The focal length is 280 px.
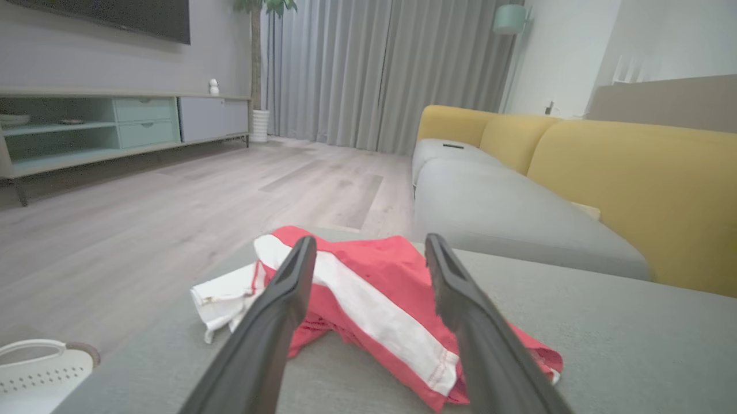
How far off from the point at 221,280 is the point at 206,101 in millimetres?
2379

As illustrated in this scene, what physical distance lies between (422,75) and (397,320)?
12.279 feet

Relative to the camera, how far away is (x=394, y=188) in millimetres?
2190

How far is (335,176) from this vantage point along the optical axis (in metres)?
2.332

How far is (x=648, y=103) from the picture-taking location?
3.971ft

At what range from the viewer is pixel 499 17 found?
271.3 centimetres

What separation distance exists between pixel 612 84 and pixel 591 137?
761 millimetres

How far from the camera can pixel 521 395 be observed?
5.1cm

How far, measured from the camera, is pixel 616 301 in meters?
0.400

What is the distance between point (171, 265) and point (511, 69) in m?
3.727

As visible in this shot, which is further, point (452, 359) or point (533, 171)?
point (533, 171)

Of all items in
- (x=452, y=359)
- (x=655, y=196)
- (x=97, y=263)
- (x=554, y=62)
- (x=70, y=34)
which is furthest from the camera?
(x=554, y=62)

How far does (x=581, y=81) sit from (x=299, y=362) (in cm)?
230.6

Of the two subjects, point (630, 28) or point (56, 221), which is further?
point (630, 28)

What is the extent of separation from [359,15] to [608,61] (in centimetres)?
273.9

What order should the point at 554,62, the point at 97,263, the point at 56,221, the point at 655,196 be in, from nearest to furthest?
the point at 655,196
the point at 97,263
the point at 56,221
the point at 554,62

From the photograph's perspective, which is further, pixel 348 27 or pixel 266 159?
pixel 348 27

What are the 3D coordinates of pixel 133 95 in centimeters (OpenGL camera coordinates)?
(-135.5, 71.7, -156.8)

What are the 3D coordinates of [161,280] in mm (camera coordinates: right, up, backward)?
(-657, -196, -878)

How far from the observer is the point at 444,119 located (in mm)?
2797

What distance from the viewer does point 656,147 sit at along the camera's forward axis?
0.803m

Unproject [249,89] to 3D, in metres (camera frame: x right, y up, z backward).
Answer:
(-1.410, 1.539, -3.300)

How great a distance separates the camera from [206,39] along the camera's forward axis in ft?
8.197
